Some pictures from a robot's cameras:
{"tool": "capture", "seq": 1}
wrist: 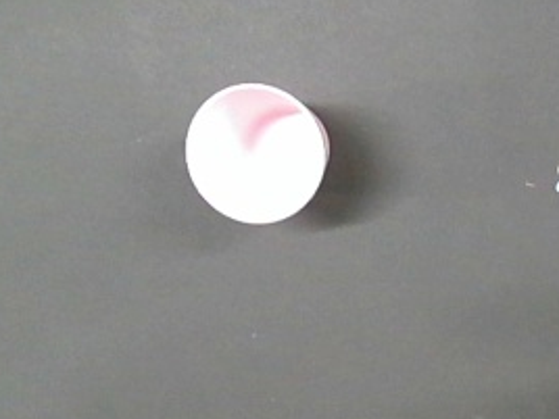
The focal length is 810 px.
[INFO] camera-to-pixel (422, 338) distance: 533 millimetres
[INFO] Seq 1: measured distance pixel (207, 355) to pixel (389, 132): 197 millimetres
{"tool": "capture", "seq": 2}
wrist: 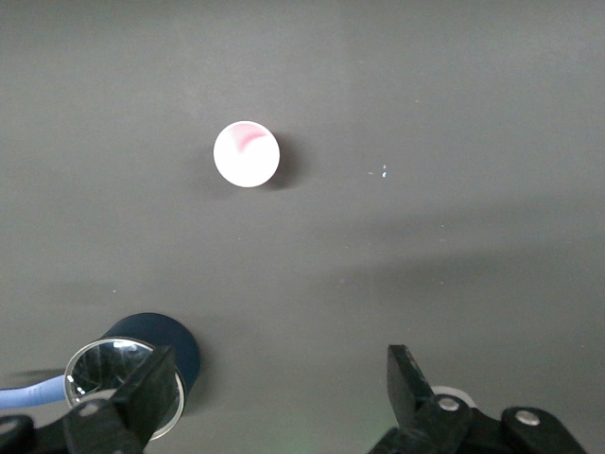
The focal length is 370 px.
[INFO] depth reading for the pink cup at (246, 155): 508 millimetres
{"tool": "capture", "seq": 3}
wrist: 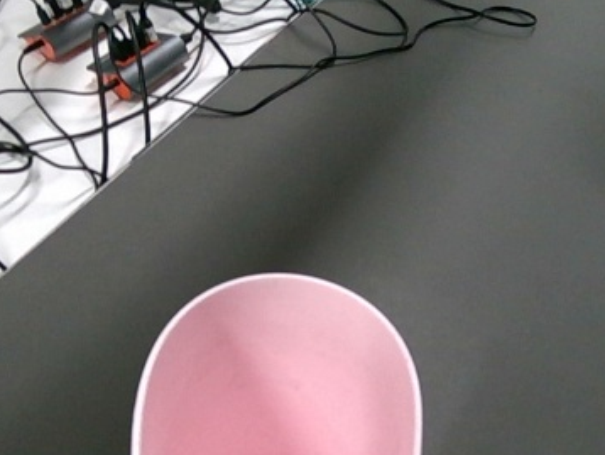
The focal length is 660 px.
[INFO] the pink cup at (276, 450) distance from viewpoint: 189 millimetres
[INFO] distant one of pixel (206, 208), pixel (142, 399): pixel (206, 208)
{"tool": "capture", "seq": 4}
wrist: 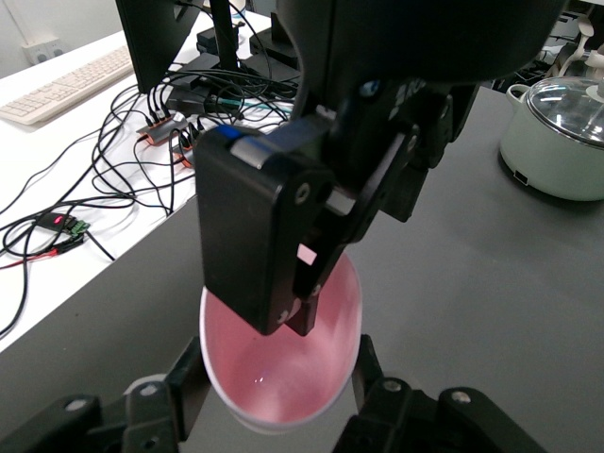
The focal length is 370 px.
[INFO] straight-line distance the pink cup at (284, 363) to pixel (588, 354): 539 millimetres
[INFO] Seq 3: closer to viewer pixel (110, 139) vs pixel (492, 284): pixel (492, 284)
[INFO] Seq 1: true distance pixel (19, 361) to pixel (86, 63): 213 millimetres
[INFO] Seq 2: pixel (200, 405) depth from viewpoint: 619 millimetres
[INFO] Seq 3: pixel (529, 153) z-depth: 688 millimetres
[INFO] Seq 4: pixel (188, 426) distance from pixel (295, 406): 72 millimetres
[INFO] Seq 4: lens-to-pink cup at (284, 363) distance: 200 millimetres
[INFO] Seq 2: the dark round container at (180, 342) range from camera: 549 millimetres
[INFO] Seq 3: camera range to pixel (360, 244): 598 millimetres
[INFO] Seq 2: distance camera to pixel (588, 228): 512 millimetres
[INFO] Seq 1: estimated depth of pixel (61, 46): 562 millimetres
